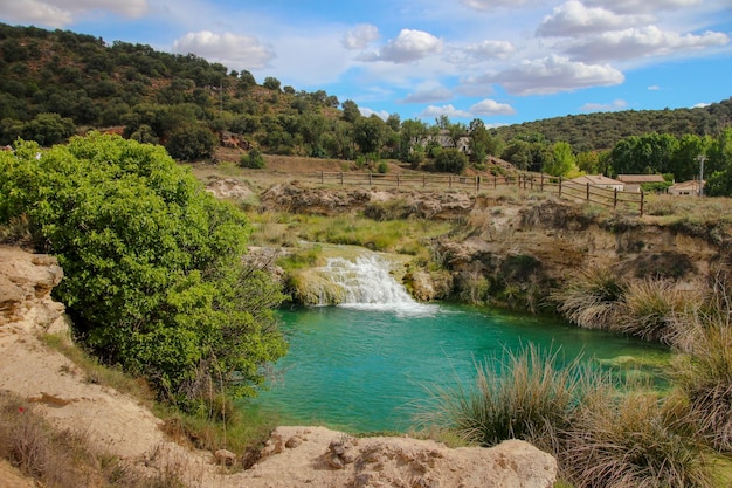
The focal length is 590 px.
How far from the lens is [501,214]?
90.2 feet

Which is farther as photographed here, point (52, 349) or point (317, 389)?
point (317, 389)

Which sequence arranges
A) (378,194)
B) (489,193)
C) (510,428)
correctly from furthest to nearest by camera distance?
(378,194)
(489,193)
(510,428)

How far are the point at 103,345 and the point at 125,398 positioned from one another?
1.84m

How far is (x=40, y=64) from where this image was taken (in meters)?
73.8

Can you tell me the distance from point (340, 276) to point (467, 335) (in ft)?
24.5

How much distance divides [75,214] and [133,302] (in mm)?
1823

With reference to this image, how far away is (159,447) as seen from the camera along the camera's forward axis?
23.4ft

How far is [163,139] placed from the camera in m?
58.7

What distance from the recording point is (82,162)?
1127cm

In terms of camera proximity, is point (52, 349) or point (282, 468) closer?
point (282, 468)

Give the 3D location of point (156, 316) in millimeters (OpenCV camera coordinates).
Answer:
(-3694, 1276, 10438)

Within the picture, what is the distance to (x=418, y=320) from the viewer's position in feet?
71.9

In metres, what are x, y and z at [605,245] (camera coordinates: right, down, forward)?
(9.26, 0.05, 22.97)

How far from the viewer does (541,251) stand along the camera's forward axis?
24.4 meters

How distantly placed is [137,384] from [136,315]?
1.12 metres

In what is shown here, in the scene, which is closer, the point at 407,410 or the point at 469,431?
the point at 469,431

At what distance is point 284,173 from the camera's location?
5172cm

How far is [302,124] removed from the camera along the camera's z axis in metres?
70.2

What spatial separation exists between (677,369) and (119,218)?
10.3 metres

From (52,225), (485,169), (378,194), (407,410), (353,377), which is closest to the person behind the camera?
(52,225)

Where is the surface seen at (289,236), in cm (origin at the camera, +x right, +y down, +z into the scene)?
(-386, -35, 2992)

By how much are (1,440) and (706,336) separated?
10182 millimetres
